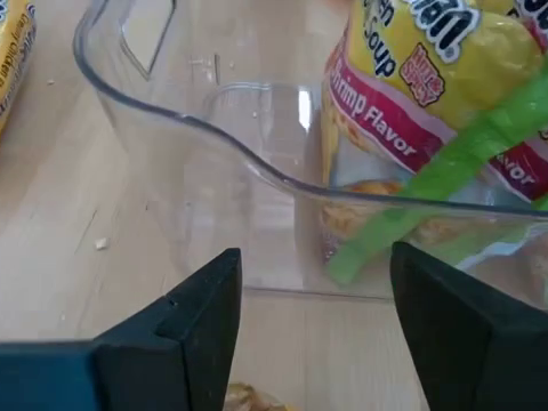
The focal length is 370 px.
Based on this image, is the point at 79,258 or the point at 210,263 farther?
the point at 79,258

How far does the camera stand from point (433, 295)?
3.24 inches

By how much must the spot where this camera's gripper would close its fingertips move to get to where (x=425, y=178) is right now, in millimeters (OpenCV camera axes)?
(41, -28, 17)

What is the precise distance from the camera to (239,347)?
0.483ft

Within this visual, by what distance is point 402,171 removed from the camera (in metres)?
0.133

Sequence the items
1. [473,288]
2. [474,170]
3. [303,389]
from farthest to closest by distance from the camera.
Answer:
1. [303,389]
2. [474,170]
3. [473,288]

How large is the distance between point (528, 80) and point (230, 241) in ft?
0.421

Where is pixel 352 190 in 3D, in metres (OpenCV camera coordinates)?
(0.031, -0.006, 0.147)

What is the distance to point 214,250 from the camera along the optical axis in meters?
0.172

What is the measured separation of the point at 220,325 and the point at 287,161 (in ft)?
0.463

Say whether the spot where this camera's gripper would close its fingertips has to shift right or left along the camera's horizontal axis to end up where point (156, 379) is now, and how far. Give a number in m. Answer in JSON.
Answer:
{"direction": "left", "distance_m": 0.026}

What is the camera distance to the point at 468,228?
0.136m

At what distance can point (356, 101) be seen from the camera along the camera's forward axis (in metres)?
0.146

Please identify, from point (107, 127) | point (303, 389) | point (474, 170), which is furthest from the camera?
point (107, 127)

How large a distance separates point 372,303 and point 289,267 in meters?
0.040

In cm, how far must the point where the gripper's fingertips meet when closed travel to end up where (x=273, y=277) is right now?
6.1

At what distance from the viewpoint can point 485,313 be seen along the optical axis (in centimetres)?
6.7

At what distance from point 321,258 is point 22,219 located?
0.461ft

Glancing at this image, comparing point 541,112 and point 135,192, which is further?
point 135,192

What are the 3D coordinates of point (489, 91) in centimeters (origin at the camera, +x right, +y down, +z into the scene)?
(5.9, -3.1, 10.1)

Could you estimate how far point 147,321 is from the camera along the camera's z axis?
64mm

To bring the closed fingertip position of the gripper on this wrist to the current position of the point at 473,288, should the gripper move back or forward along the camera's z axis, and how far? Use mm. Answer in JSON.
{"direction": "back", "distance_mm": 32}

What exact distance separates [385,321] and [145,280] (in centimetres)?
10.5

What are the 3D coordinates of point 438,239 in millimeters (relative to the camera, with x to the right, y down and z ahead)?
(64, 13, 143)

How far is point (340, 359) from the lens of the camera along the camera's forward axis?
5.85 inches

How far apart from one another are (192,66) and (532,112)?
212 mm

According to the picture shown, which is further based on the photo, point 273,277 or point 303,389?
point 273,277
